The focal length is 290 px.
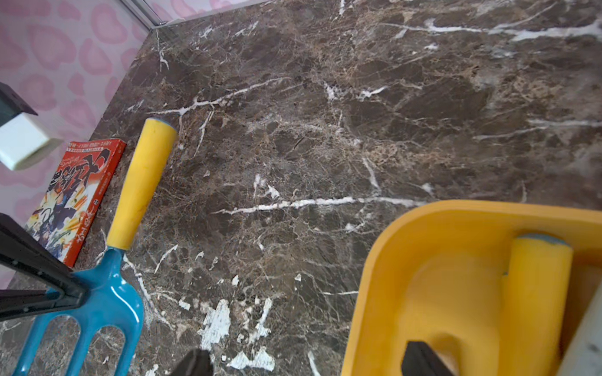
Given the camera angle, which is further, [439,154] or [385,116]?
[385,116]

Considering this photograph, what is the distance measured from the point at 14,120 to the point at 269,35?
0.335 m

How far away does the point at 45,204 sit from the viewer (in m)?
0.502

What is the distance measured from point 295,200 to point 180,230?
16.0 cm

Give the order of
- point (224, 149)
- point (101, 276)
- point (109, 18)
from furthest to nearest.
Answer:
point (109, 18) > point (224, 149) > point (101, 276)

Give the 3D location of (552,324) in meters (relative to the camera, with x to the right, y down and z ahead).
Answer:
(0.123, 0.063, 0.141)

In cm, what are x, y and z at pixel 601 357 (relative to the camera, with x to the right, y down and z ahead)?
(12.7, 6.7, 12.2)

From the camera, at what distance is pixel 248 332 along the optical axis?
262 mm

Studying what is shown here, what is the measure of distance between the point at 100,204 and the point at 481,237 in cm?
51.8

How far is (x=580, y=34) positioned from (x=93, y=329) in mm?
438

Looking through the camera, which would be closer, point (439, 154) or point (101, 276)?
point (101, 276)

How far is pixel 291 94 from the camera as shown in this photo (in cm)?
36.3

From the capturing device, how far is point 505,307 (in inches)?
6.27

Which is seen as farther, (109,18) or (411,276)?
(109,18)

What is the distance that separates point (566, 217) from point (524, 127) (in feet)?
0.377

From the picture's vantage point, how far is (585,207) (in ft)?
0.632

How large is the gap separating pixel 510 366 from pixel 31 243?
0.299 meters

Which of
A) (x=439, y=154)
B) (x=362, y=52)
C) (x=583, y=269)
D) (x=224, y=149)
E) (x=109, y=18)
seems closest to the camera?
(x=583, y=269)

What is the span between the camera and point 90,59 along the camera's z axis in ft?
1.990

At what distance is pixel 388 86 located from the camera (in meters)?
0.302

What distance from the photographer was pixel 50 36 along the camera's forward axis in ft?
1.806

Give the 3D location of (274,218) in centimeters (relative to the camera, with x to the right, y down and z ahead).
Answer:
(-2.8, 3.0, 30.0)

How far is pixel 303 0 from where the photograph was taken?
431 mm
